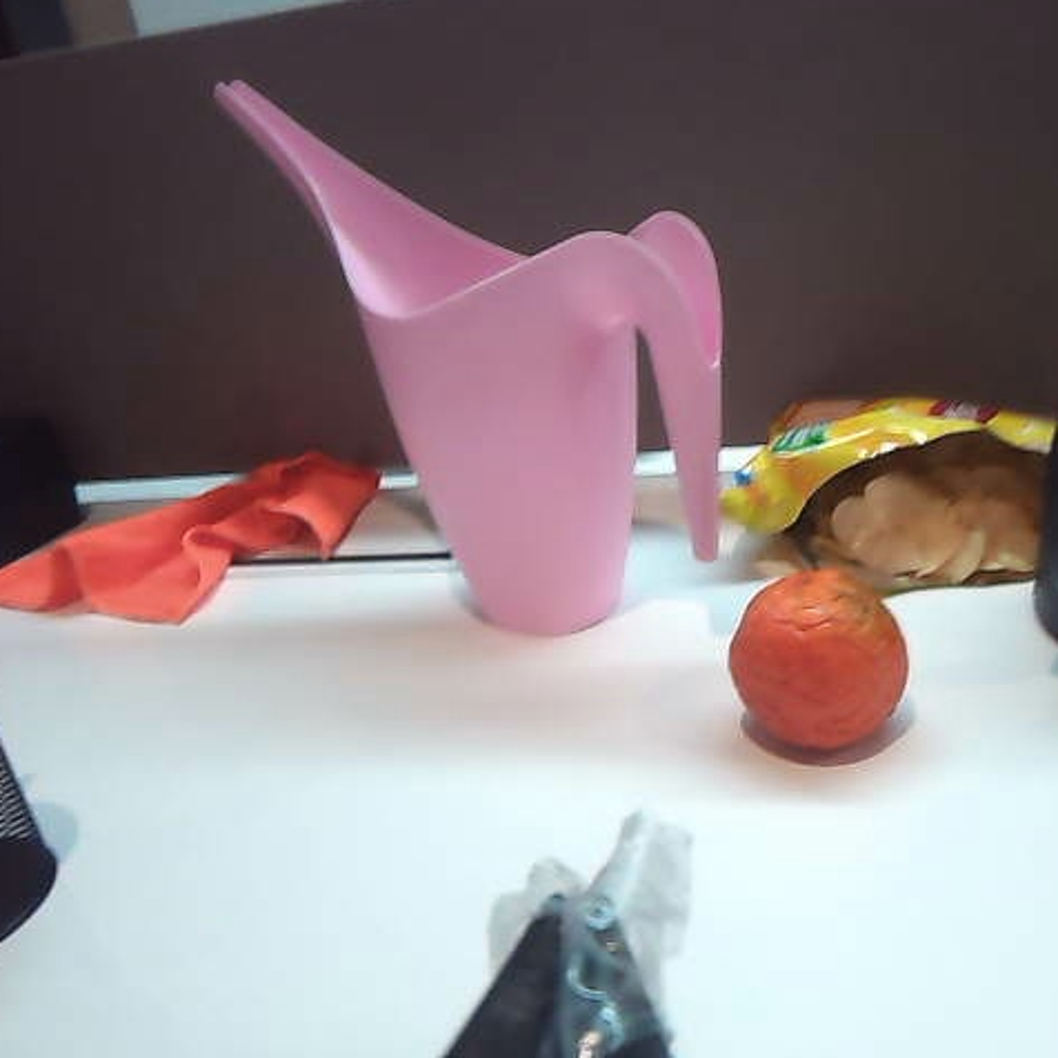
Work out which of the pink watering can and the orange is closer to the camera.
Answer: The orange.
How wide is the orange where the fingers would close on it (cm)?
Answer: Roughly 7.2 centimetres.
